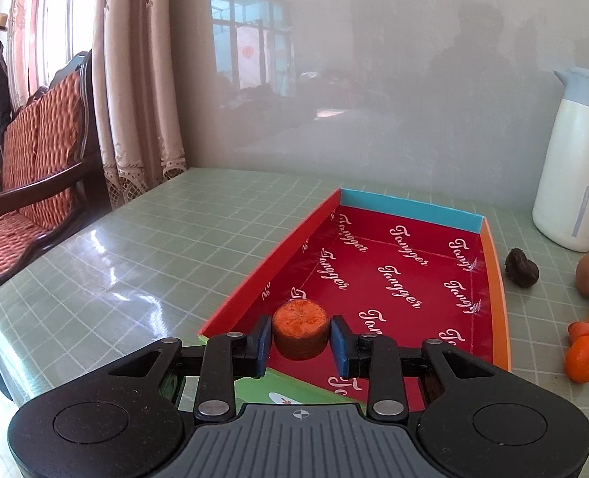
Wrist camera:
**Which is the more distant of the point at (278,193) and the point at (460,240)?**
the point at (278,193)

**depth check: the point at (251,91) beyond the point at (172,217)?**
yes

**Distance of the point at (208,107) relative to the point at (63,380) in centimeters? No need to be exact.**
about 59 cm

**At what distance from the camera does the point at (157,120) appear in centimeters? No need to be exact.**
about 58 cm

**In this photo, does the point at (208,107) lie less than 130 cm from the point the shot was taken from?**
yes

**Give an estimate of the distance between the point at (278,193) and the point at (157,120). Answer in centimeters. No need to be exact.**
about 36 cm

